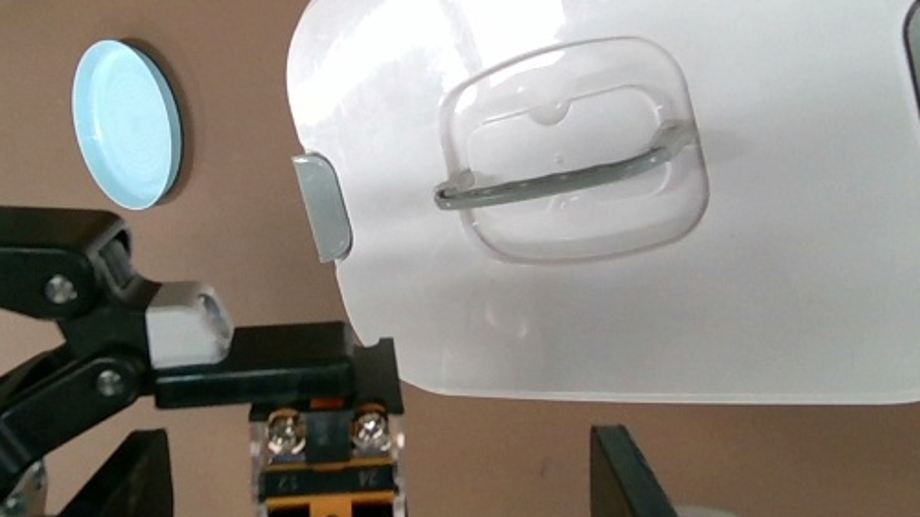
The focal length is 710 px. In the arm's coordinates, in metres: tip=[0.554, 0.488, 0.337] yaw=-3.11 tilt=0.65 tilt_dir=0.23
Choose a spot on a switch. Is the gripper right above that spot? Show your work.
Switch: pixel (322, 510)
Where the gripper would land: (380, 440)
Offset right in the picture ≈ 0.002 m
Offset up in the picture ≈ -0.003 m
Picture right, in the arm's axes = (cos(yaw), sin(yaw)) = (cos(-3.11), sin(-3.11)) = (-1.000, -0.032)
Picture up, in the arm's axes = (-sin(yaw), cos(yaw)) = (0.032, -1.000)
Move = offset right × picture right + offset up × picture up = 0.002 × (-1.000, -0.032) + (-0.003) × (0.032, -1.000) = (-0.002, 0.003) m
Goal = tip + move = (0.554, 0.488) + (-0.002, 0.003) = (0.552, 0.491) m
Length of the move = √((-0.002)² + 0.003²) = 0.004 m
Lined up (within 0.02 m)? 0.004 < 0.02, so yes
